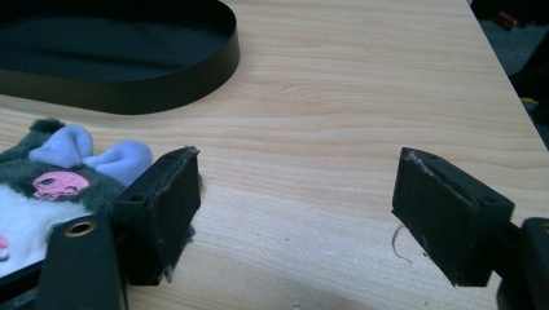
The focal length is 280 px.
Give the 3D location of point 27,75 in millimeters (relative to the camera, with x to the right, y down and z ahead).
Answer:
(-178, -57, 202)

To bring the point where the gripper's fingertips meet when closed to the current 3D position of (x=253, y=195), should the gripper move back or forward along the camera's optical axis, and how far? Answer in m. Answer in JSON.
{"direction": "forward", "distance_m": 0.050}

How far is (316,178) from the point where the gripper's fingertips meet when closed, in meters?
0.06

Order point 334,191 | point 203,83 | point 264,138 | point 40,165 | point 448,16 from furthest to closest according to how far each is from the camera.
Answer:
point 448,16 > point 203,83 > point 264,138 > point 334,191 > point 40,165

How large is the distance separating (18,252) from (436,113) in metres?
0.24

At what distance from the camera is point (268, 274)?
13.4 cm

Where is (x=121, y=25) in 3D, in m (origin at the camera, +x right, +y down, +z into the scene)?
(-0.167, -0.142, 0.305)

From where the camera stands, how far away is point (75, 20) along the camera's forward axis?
1.036ft

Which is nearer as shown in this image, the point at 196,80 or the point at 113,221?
the point at 113,221

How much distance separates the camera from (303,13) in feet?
1.04

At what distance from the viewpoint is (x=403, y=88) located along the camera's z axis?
0.22m

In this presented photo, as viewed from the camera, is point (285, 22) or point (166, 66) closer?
point (166, 66)

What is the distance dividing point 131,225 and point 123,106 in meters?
0.17

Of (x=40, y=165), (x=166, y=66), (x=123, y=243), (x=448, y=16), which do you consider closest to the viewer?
(x=123, y=243)

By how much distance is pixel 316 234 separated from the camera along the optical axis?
0.15 m

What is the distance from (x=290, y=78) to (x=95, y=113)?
157 mm

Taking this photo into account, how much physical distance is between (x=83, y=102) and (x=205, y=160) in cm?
11.4

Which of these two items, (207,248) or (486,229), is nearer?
(486,229)

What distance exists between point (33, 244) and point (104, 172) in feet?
0.13

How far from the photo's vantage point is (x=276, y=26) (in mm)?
298

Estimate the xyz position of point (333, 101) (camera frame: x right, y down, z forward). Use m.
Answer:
(0.045, -0.041, 0.216)

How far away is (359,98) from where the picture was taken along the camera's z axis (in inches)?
8.50

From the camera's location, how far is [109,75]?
247 millimetres

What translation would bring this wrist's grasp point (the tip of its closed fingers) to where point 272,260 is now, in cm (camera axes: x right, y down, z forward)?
(-1.0, 4.5, 2.6)

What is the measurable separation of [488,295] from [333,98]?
0.490ft

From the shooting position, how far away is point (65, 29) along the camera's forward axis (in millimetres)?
302

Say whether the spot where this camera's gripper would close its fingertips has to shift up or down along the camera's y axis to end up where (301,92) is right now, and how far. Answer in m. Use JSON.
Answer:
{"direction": "up", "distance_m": 0.056}
